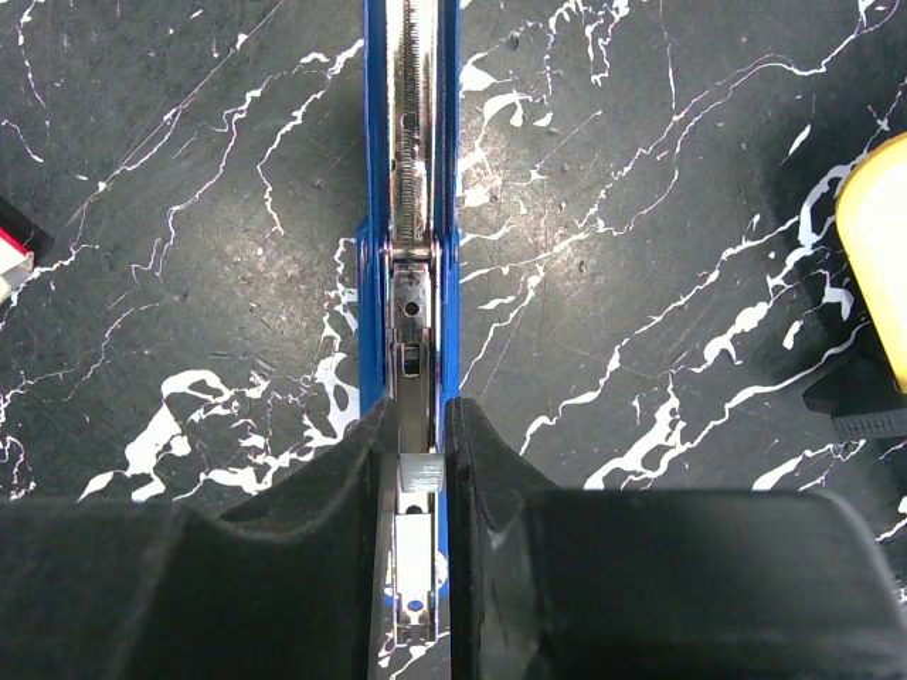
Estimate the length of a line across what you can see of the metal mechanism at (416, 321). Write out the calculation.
True span ~ 1.6 cm
Edges: (386, 322), (440, 321)
Span in pixels = sqrt((440 - 386)**2 + (322 - 321)**2) = 54 px
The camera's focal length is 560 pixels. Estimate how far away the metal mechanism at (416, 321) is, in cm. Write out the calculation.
Depth = focal length * true span / span in pixels = 560 * 1.6 / 54 = 16.6 cm
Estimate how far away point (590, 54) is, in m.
0.164
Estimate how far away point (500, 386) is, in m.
0.200
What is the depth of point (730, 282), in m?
0.195
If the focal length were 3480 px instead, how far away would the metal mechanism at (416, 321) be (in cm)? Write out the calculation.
Depth = focal length * true span / span in pixels = 3480 * 1.6 / 54 = 103.1 cm
